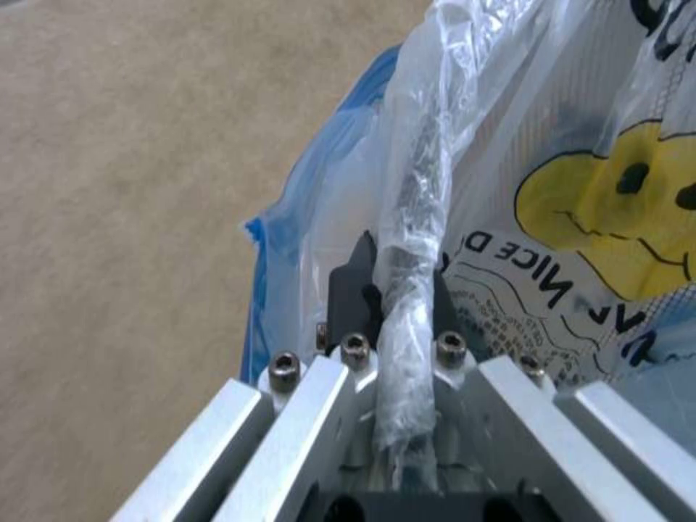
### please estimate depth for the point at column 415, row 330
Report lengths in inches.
4.0 inches.

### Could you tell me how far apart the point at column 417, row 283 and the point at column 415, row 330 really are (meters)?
0.013 meters.

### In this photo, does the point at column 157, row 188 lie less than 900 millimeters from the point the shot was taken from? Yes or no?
Yes.

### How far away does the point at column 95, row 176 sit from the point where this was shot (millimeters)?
483 millimeters.

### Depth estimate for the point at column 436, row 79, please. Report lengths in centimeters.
12.2 centimeters.

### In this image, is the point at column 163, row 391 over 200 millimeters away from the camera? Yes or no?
Yes.

